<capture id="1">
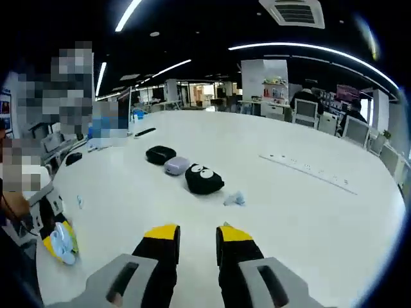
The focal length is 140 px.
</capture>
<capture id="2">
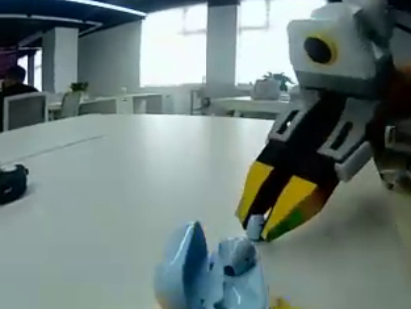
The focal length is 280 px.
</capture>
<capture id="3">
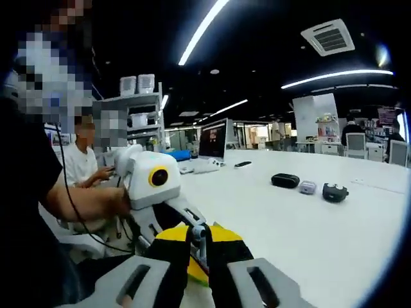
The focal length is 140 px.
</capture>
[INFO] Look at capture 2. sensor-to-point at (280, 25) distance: 448.1 cm
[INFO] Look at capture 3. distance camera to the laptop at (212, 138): 84.6 cm
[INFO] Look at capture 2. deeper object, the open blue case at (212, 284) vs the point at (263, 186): The point at (263, 186)
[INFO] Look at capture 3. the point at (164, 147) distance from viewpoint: 217.2 cm
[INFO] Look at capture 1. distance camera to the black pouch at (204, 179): 21.1 cm
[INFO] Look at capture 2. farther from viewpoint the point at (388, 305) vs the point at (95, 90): The point at (95, 90)
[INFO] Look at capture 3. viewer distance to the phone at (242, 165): 63.0 cm
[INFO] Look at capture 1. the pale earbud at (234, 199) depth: 20.4 cm
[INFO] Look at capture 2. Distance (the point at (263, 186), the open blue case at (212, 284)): 11.2 cm
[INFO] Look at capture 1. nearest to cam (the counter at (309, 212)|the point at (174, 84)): The counter at (309, 212)
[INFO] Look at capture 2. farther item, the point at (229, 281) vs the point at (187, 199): The point at (187, 199)
